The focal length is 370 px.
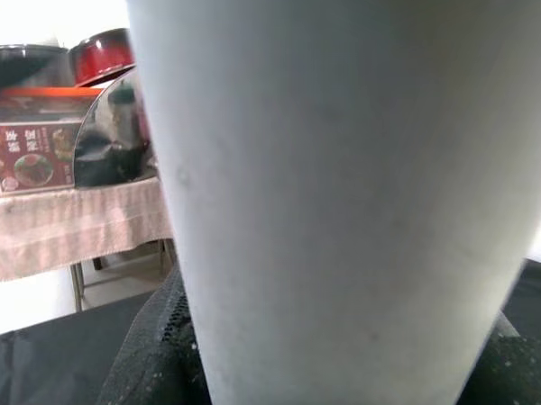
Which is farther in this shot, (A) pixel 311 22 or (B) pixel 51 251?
(B) pixel 51 251

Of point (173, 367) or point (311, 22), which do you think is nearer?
point (311, 22)

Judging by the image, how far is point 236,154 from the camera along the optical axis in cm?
4.8

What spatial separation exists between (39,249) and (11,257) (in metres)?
0.062

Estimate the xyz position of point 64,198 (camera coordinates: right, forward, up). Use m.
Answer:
(-0.540, 0.955, 0.011)

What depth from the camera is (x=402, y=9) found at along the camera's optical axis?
0.127ft

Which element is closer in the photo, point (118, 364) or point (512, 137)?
point (512, 137)

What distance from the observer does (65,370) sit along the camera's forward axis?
0.391m

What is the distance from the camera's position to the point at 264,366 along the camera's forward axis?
62 mm

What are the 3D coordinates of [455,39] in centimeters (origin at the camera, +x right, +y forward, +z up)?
(2.0, 3.9, 1.8)

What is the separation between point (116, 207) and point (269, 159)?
1.075 meters

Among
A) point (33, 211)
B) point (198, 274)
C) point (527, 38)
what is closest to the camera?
point (527, 38)

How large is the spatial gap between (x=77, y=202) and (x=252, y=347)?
1047 millimetres

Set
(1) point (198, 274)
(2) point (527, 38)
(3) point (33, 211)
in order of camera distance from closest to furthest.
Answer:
(2) point (527, 38) → (1) point (198, 274) → (3) point (33, 211)

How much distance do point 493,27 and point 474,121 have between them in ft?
0.033

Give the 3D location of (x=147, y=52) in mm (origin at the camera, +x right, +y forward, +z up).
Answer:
(-16, 48, 20)

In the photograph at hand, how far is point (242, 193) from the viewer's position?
5.0 centimetres

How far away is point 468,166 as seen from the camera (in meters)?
0.045

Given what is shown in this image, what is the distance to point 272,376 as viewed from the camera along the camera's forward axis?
0.063 meters

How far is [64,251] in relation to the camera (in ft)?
3.253

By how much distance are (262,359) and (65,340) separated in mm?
458

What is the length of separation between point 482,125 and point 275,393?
5.4 centimetres

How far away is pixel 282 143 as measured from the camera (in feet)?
0.151
